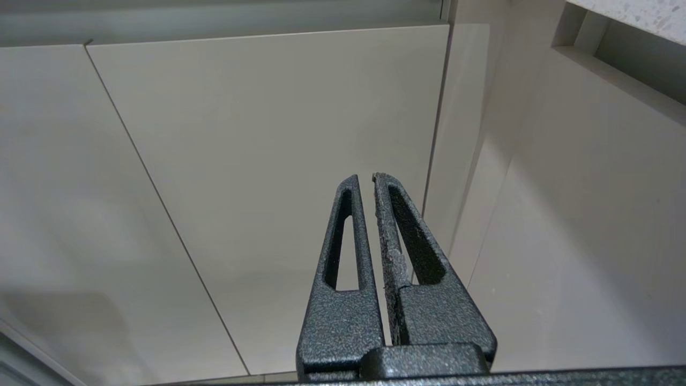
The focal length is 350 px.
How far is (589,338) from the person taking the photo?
254 mm

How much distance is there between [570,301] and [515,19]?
0.234 m

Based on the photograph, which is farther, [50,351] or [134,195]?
[50,351]

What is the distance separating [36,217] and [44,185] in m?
0.059

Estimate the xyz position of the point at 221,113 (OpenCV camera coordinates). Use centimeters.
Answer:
(-12.4, -8.2, 34.6)

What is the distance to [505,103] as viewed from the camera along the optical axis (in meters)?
0.318

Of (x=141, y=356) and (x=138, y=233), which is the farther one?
(x=141, y=356)

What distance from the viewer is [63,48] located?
295 millimetres

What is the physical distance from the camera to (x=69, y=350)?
2.006 feet

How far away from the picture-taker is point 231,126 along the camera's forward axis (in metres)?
0.356

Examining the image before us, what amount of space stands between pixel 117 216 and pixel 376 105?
342 millimetres

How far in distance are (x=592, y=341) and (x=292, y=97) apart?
1.058 feet

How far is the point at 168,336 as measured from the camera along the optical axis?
61.2cm

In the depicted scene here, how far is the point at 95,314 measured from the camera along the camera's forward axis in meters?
0.549

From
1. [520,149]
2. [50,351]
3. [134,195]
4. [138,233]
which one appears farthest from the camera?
[50,351]

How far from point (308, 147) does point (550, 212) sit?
0.239 metres

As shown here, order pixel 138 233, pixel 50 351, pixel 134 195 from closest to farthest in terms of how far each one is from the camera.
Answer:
pixel 134 195 < pixel 138 233 < pixel 50 351

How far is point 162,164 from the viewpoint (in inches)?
14.97

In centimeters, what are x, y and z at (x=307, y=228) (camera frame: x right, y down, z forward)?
(-4.8, 4.4, 46.1)

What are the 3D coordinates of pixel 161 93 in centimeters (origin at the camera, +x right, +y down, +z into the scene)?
(-17.5, -9.8, 32.8)

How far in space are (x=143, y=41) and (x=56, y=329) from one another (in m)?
0.540

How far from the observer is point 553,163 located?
10.31 inches

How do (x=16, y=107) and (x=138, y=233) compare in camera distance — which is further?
(x=138, y=233)
